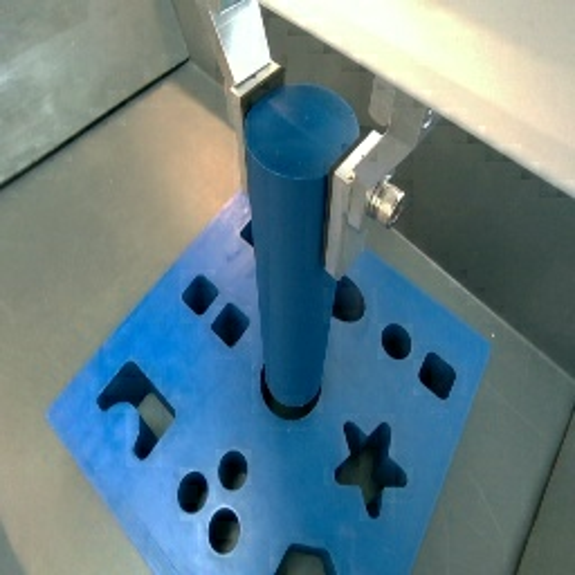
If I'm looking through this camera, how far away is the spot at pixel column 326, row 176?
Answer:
10.9 centimeters.
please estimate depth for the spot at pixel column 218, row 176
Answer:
39.5 centimeters.
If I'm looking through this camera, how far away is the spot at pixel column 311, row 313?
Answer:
15.1 centimeters.
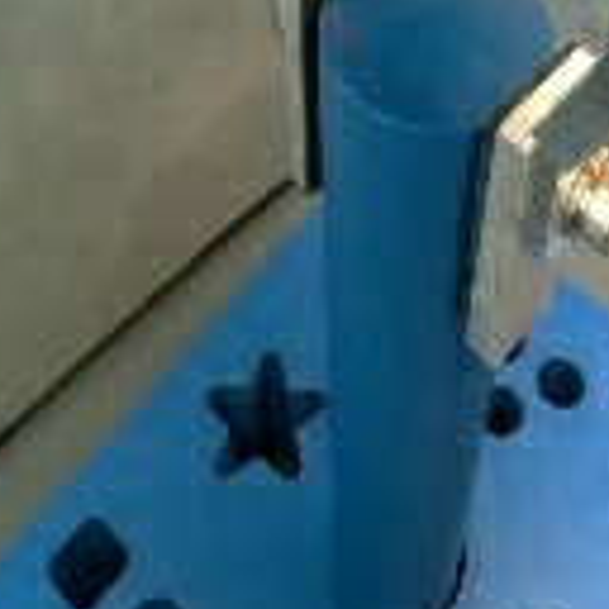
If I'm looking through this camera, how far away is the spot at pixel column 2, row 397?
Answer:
33.6 centimeters.
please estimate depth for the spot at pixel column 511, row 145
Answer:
11.1 centimeters.
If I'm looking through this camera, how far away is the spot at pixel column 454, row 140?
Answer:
11.5 centimeters.
